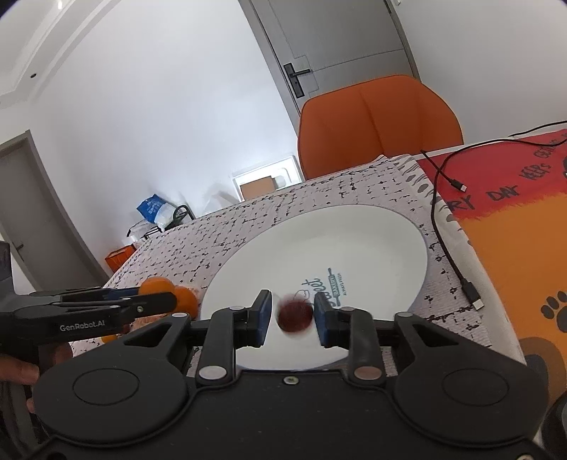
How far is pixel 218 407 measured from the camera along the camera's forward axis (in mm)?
45

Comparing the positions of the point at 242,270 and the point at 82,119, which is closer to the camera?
the point at 242,270

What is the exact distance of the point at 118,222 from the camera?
2140mm

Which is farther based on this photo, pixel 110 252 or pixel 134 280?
pixel 110 252

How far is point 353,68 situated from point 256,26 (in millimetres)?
652

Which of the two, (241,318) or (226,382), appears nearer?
(226,382)

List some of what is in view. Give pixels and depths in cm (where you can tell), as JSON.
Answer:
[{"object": "plate", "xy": [372, 240], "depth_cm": 24.8}, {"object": "black cable", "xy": [471, 291]}, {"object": "red-orange mat", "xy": [514, 219], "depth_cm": 21.1}, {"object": "small dark red fruit", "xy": [295, 316], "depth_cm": 12.3}]

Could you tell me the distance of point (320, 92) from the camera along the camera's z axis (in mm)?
1432

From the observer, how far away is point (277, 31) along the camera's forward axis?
1254 mm

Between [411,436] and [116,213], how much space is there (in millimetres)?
2654

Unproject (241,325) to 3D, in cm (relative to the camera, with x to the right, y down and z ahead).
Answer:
(-1.9, 3.4, 9.4)

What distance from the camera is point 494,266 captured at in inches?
7.13

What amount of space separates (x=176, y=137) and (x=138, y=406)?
1979 mm

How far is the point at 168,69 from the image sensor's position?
1430 mm

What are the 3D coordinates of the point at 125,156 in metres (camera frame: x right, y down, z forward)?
(-1.361, -0.636, 1.803)

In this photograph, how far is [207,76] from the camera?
145.5cm

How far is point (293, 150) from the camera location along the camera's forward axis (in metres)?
1.658

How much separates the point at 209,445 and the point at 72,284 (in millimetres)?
2913
